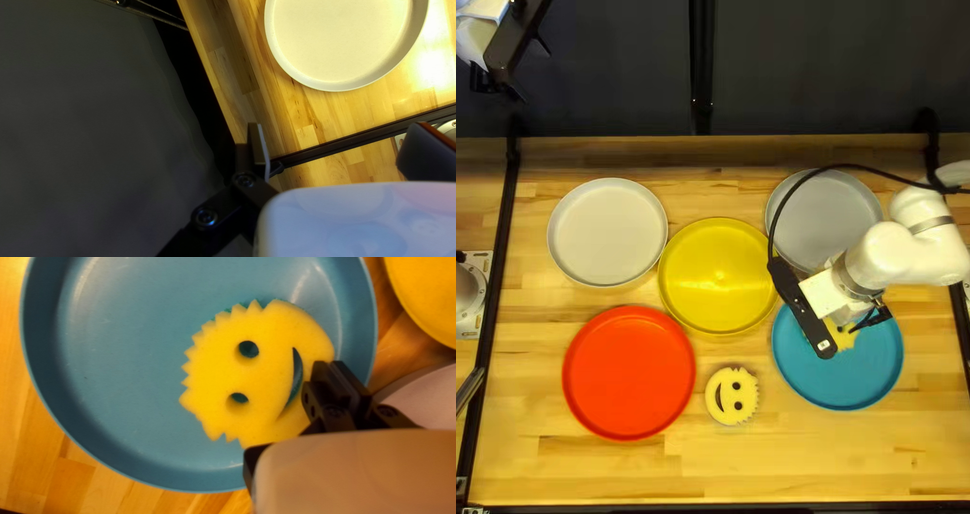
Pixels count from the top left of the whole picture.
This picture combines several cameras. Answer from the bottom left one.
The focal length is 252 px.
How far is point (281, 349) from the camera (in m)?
0.157
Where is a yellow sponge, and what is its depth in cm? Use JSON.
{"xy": [242, 375], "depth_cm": 16.3}
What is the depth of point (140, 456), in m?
0.236
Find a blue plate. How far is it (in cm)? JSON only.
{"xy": [106, 346], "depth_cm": 19.4}
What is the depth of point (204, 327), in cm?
15.7
